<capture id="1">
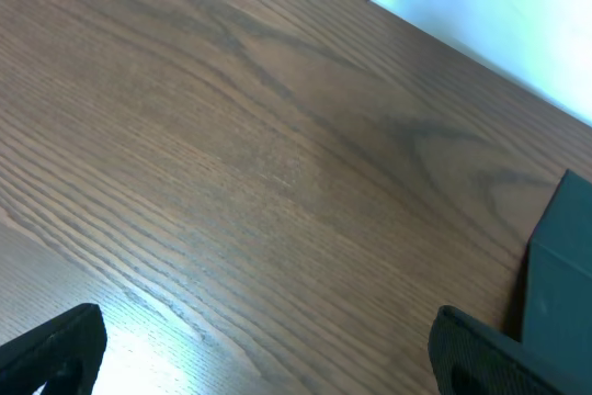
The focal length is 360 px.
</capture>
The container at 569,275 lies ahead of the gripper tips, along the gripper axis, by 18.4 cm.
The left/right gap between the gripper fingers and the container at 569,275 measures 27.4 cm to the right.
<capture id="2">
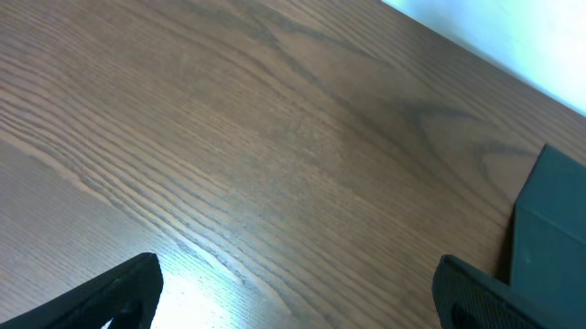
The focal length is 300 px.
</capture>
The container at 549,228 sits 31.8 cm from the camera.
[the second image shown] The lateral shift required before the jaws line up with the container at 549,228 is 27.5 cm to the right.
